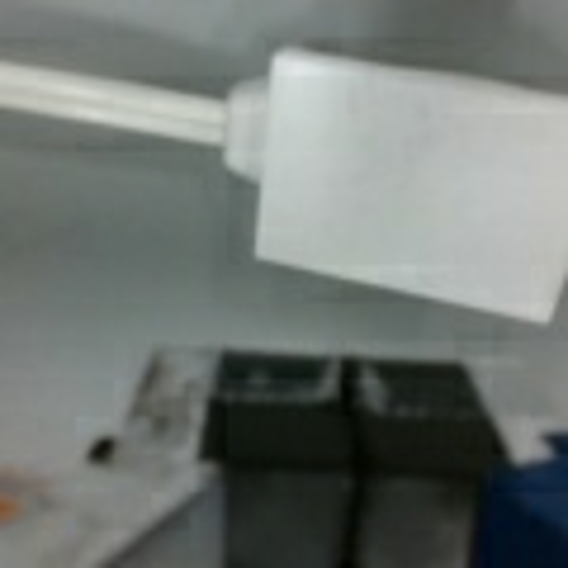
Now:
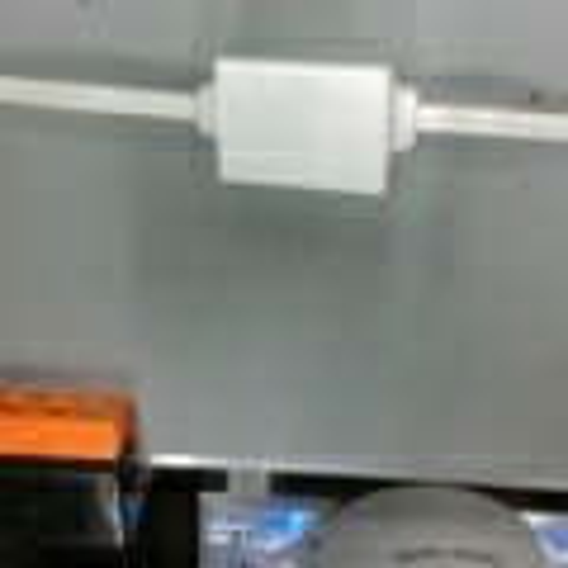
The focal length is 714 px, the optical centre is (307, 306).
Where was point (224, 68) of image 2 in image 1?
[290, 72]
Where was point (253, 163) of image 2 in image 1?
[321, 242]
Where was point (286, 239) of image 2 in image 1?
[342, 325]
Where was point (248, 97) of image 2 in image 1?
[329, 129]
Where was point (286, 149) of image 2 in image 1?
[385, 226]
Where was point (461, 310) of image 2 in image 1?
out of view
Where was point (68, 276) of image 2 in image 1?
out of view
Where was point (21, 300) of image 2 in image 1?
out of view
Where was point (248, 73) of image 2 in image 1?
[335, 87]
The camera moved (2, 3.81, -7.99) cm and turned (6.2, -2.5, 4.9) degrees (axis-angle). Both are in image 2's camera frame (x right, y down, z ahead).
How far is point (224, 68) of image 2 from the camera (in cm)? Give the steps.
Same point in image 1: (290, 72)
Lens distortion: small
With the camera's turn undone = (290, 72) rotated by (-6.2, 2.5, -4.9) degrees = (305, 156)
Disparity in y = 156 - 68 = 88 px
Pixels from centre = 156 - 306 = -150 px
Depth = (focal length * move down - pixels from centre * move ahead) / disparity = (714 * 3.81 - (-150) * (-7.99)) / 88 = (2720.34 - 1198.5) / 88 = 1521.84 / 88 = 17.3 cm
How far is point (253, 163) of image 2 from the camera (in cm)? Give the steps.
Same point in image 1: (321, 242)
Lens distortion: small
With the camera's turn undone = (321, 242) rotated by (-6.2, 2.5, -4.9) degrees = (350, 317)
Disparity in y = 317 - 163 = 154 px
Pixels from centre = 317 - 306 = 11 px
Depth = (focal length * move down - pixels from centre * move ahead) / disparity = (714 * 3.81 - 11 * (-7.99)) / 154 = (2720.34 - (-87.89)) / 154 = 2808.23 / 154 = 18.2 cm
